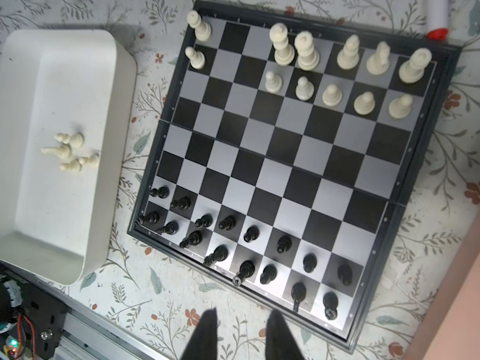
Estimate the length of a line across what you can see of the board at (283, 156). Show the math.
True size ≈ 24.6 cm
Opposite edges: (162, 114), (407, 200)
Size in pixels = √((407 − 162)² + (200 − 114)²) = 260 px
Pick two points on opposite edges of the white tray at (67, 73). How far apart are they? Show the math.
True size ≈ 27.5 cm
Opposite edges: (35, 273), (74, 30)
Size in pixels = √((74 − 35)² + (273 − 30)²) = 246 px
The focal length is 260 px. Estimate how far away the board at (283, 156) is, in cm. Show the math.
Depth = focal length × true size ÷ size in pixels = 260 × 24.6 ÷ 260 = 24.6 cm
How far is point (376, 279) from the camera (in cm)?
21.5
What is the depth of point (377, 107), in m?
0.222
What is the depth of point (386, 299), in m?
0.232
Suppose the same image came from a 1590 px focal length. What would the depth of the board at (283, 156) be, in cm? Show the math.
Depth = focal length × true size ÷ size in pixels = 1590 × 24.6 ÷ 260 = 150.4 cm
